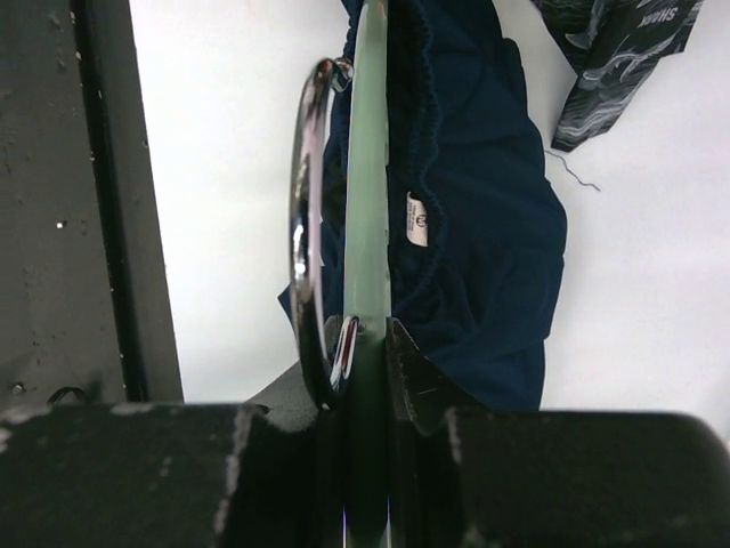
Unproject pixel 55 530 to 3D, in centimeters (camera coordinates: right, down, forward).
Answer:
(-2.1, 1.7, 3.0)

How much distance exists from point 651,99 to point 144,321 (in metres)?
0.46

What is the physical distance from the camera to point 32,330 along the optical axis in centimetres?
34.0

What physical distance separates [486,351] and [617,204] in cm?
18.4

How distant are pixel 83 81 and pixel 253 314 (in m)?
0.22

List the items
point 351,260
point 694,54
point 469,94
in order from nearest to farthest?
1. point 351,260
2. point 469,94
3. point 694,54

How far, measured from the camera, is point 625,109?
374 millimetres

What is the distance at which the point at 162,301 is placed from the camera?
35.5 centimetres

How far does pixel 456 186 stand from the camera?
32.4 centimetres

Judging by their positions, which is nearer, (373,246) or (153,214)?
(373,246)

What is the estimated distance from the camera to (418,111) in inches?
11.93

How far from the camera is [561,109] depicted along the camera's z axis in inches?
14.58

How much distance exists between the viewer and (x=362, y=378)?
11.3cm

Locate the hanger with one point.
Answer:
(367, 171)

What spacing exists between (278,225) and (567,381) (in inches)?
10.85

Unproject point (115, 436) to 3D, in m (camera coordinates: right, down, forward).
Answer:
(-0.019, 0.012, 0.033)

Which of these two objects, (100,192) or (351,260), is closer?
(351,260)

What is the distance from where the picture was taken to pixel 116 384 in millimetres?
349
